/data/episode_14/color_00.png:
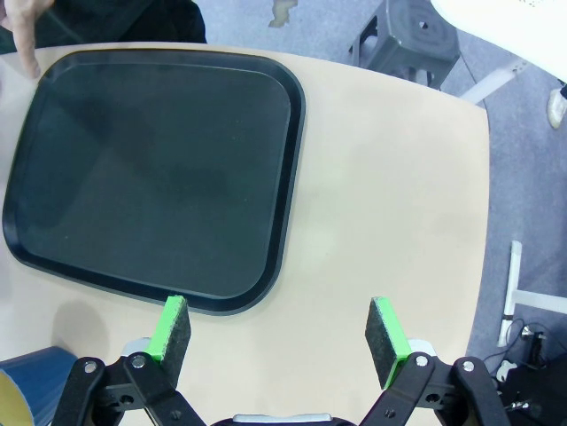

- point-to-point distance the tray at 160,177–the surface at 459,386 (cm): 30.5
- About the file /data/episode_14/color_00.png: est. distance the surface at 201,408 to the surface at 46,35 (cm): 51.9
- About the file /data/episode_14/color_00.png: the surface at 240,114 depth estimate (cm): 31.5
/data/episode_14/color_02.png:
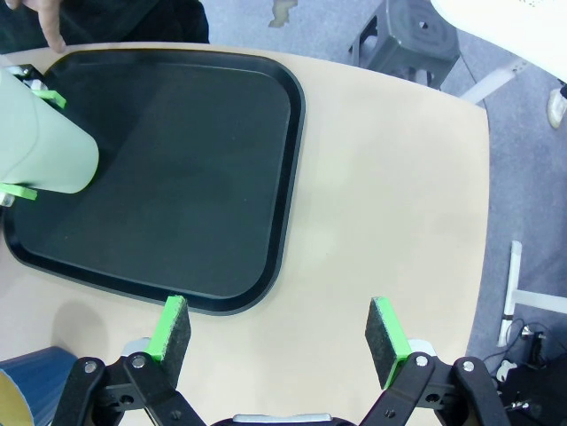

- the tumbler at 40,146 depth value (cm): 18.6
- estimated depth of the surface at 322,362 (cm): 30.7
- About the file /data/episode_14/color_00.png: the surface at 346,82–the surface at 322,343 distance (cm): 27.9
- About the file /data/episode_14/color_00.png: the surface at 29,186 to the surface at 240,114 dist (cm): 27.2
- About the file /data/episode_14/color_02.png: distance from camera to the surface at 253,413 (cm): 30.0
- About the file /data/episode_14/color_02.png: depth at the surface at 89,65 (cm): 30.9
